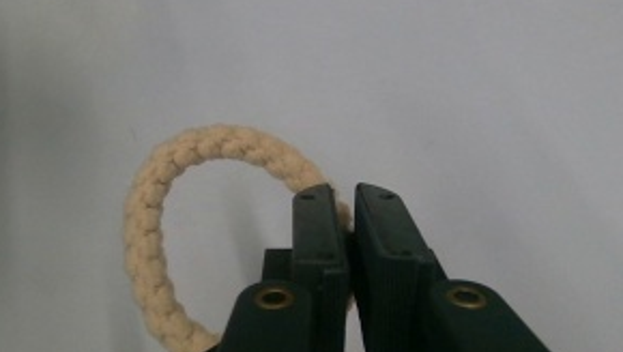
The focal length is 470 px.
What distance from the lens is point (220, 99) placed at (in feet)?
0.633

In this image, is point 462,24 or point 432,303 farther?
point 462,24

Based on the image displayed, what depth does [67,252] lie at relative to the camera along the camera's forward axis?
160mm

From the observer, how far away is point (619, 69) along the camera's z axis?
192 millimetres

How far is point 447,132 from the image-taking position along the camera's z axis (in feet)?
0.590

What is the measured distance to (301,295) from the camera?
6.8cm

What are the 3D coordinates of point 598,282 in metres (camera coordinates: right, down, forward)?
(0.090, 0.034, 0.147)

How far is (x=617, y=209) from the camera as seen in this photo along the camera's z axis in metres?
0.160

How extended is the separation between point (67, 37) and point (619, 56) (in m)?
0.242

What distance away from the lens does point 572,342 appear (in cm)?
13.8

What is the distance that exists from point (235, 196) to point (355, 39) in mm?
90

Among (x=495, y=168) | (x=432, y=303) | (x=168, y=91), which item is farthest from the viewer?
(x=168, y=91)

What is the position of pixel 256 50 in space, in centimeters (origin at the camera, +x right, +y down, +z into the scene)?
(-2.4, -5.5, 20.7)

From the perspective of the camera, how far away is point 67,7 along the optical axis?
0.228 metres

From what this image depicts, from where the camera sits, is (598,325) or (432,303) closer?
(432,303)

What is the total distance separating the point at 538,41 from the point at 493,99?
39 mm

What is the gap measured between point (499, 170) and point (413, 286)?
11.1cm
